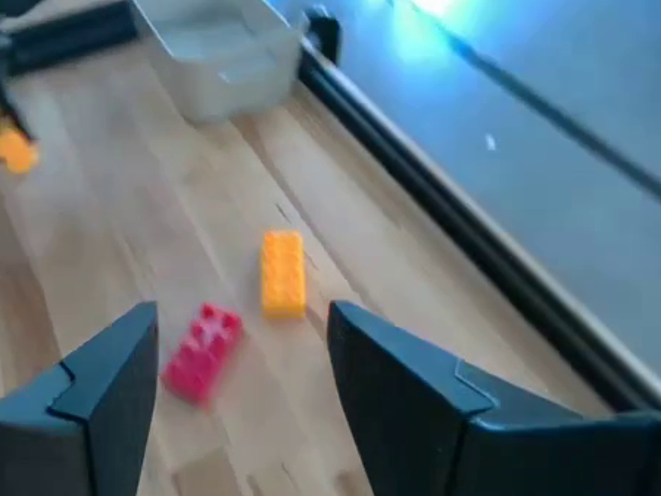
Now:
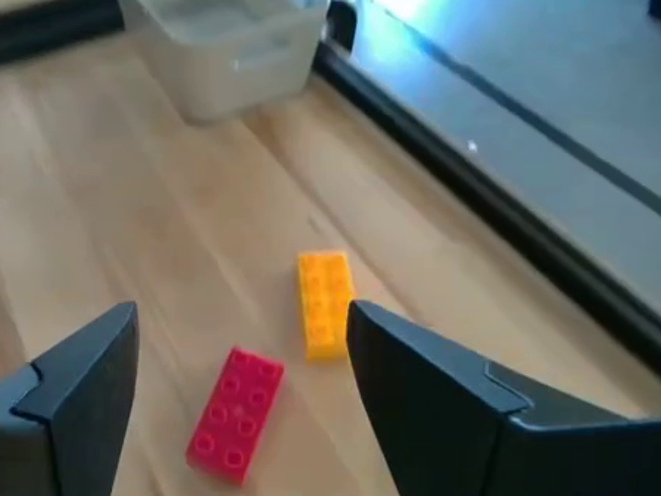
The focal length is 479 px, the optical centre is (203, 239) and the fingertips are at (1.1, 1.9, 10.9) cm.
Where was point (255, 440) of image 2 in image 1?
[215, 370]
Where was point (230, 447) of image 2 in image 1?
[195, 373]
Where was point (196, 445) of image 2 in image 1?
[169, 370]
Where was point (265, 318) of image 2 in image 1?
[231, 280]
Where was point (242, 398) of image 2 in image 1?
[206, 338]
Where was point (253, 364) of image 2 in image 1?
[218, 314]
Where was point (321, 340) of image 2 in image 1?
[273, 301]
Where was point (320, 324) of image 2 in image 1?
[273, 288]
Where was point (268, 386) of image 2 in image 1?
[228, 331]
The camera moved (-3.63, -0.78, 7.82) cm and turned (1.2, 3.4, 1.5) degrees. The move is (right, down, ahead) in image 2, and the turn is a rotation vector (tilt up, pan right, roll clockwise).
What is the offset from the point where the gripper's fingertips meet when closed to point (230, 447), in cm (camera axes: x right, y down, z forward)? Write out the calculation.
Same point in image 1: (195, 373)
Lens distortion: small
Corrected for the turn = (195, 373) rotated by (-1.2, -3.4, -1.5) degrees = (170, 385)
Disparity in y = 385 − 447 = -62 px
Pixels from centre = 385 − 239 = 146 px
Depth = (focal length × move down − pixels from centre × move ahead) / disparity = (479 × (-0.78) − 146 × 7.82) / (-62) = (-373.62 − 1141.72) / (-62) = -1515.34 / (-62) = 24.4 cm
Right of the camera = (x − centre x) × depth / focal length = (230 − 203) × 24.4 / 479 = 1.4 cm
Down from the camera = (y − centre y) × depth / focal length = (447 − 239) × 24.4 / 479 = 10.6 cm
From the fingertips = (right, down, depth) − fingertips = (1.4, 10.6, 24.4) − (1.1, 1.9, 10.9) = (0.3, 8.7, 13.5) cm
Would closing now pinch that exact spot? no
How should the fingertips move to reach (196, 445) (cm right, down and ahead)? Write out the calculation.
Same point in image 1: (169, 370)
Lens distortion: small
Corrected for the turn = (169, 370) rotated by (-1.2, -3.4, -1.5) degrees = (144, 383)
Disparity in y = 383 − 445 = -62 px
Pixels from centre = 383 − 239 = 144 px
Depth = (focal length × move down − pixels from centre × move ahead) / disparity = (479 × (-0.78) − 144 × 7.82) / (-62) = (-373.62 − 1126.08) / (-62) = -1499.7 / (-62) = 24.2 cm
Right of the camera = (x − centre x) × depth / focal length = (196 − 203) × 24.2 / 479 = -0.4 cm
Down from the camera = (y − centre y) × depth / focal length = (445 − 239) × 24.2 / 479 = 10.4 cm
From the fingertips = (right, down, depth) − fingertips = (-0.4, 10.4, 24.2) − (1.1, 1.9, 10.9) = (-1.5, 8.5, 13.3) cm
Would closing now pinch that exact spot? no
